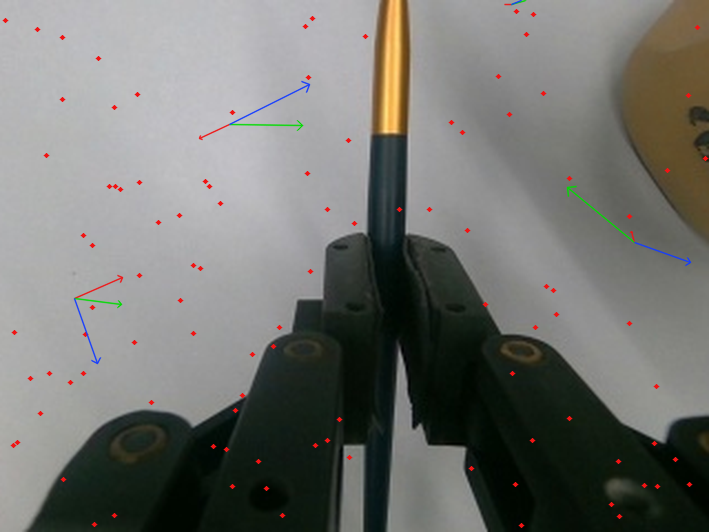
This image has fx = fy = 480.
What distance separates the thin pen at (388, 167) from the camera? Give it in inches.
3.3
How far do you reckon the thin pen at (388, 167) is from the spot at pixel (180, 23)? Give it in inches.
4.2
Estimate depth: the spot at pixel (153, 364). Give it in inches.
5.9
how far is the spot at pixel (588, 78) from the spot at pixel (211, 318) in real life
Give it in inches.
5.3
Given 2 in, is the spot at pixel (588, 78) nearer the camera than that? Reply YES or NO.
NO
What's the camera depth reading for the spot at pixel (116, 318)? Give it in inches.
5.9
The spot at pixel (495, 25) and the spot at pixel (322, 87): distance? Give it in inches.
2.2
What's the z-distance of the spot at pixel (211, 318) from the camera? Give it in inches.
5.9
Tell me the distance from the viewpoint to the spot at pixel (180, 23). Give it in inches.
5.9
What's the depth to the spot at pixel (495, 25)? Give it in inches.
5.7
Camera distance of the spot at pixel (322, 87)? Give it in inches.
5.8
